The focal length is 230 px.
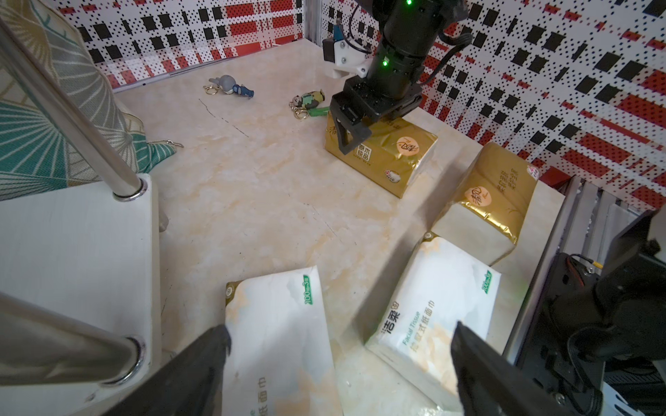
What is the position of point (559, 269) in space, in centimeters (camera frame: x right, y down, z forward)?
(30.9, 7.8, 31.6)

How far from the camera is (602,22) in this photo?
0.337 m

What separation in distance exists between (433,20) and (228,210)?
314mm

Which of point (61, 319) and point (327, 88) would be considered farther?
point (327, 88)

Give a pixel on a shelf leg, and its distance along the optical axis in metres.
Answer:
(70, 107), 0.175 metres

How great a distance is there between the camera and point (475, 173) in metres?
0.315

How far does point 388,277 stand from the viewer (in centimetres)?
29.5

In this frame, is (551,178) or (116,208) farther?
(551,178)

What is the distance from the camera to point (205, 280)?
0.894ft

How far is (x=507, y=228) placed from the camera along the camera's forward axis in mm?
266

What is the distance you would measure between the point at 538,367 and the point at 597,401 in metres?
0.048

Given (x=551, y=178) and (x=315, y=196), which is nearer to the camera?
(x=315, y=196)

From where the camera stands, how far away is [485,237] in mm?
284

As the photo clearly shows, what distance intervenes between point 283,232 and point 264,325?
13.3 cm

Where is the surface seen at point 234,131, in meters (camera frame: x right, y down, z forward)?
(-0.174, -0.127, 0.417)

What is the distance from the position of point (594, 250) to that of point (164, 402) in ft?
1.735

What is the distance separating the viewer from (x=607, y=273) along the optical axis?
213mm

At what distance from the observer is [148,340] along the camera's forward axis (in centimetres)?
18.1
